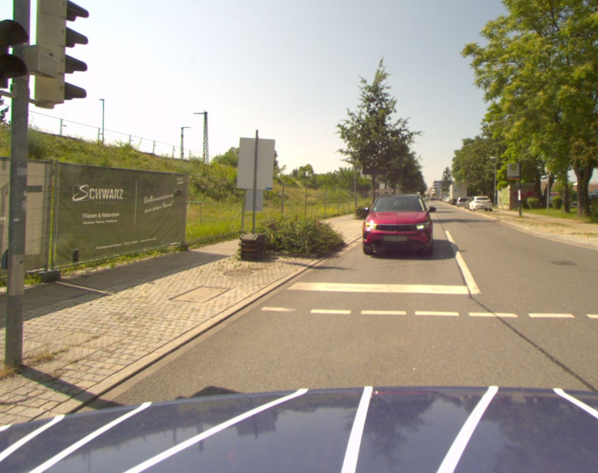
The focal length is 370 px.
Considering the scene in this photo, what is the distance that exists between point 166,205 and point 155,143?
35.1 meters

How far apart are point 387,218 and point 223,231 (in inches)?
222

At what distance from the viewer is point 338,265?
8.88 metres

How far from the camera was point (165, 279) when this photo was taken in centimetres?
769

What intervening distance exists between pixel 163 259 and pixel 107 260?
1624 mm

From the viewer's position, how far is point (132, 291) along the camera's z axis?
689 cm

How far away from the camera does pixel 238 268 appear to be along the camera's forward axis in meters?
8.71

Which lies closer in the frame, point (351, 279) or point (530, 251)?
point (351, 279)

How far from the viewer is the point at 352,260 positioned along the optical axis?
9.48 m

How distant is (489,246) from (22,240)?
10.8m

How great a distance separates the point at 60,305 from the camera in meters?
6.34

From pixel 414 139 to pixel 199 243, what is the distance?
60.3 ft

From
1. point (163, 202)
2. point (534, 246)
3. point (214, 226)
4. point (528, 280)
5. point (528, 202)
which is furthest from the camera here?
point (528, 202)

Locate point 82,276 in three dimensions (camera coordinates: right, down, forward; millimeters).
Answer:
(-3988, 702, 8100)

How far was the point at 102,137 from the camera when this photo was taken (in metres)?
37.7

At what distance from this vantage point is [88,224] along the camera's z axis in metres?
7.54

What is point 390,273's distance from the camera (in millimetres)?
7804

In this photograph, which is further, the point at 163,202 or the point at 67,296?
the point at 163,202

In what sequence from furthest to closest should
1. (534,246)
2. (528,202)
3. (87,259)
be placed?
1. (528,202)
2. (534,246)
3. (87,259)

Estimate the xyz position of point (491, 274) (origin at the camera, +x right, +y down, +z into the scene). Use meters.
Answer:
(4.00, 0.80, 7.13)

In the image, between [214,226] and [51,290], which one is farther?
[214,226]

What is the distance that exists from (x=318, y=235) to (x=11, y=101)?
7252mm

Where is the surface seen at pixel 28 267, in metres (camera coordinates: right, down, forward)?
(-4.10, 0.44, 6.80)
